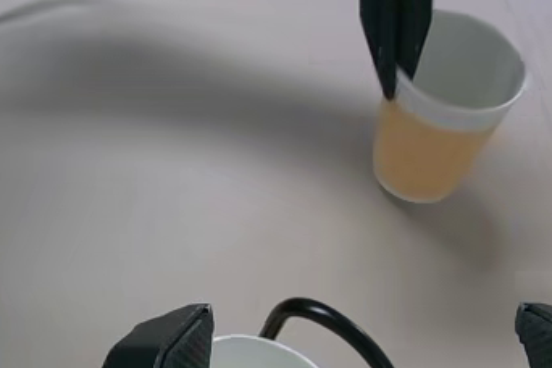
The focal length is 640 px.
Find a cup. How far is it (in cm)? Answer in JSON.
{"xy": [443, 115], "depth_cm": 31.1}
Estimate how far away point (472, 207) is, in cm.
38.4
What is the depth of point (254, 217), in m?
0.346
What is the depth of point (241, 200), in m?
0.348
